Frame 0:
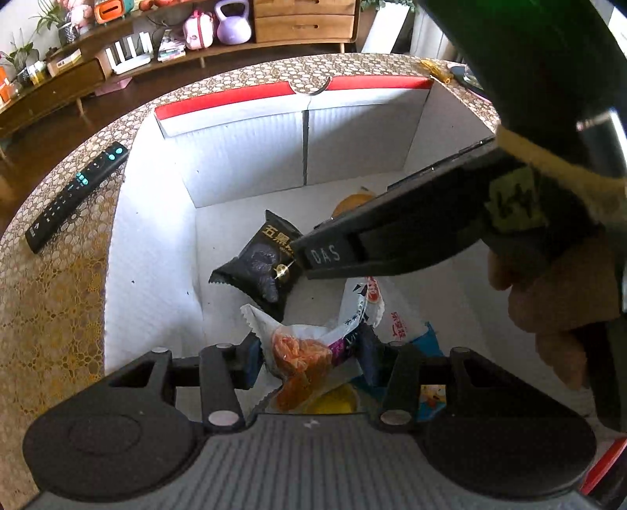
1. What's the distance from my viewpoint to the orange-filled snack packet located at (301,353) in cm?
11.5
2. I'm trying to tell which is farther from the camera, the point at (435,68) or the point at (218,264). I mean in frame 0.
point at (435,68)
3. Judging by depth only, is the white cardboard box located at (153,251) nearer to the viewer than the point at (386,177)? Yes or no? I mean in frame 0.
Yes
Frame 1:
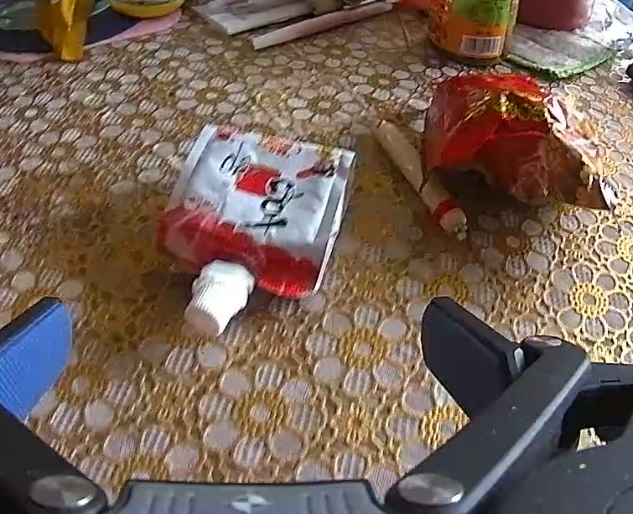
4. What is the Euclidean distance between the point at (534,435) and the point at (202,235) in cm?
17.9
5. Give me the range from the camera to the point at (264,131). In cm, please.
32.5
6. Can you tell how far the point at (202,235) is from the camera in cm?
23.7
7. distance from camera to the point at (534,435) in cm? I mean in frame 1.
7.7
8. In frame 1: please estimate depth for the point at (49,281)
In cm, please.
24.4
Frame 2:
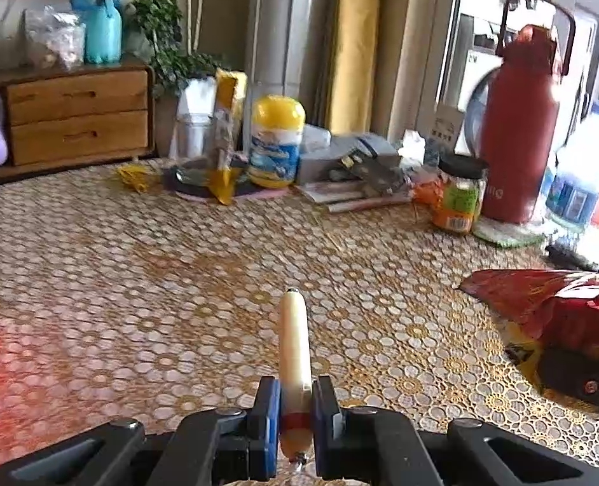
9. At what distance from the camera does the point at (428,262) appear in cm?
46.9
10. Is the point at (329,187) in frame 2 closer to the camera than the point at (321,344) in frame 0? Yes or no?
No
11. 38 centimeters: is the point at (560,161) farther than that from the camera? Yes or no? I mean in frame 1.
No
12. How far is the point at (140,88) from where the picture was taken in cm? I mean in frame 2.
149.0
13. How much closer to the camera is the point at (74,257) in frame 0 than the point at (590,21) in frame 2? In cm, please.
173.7
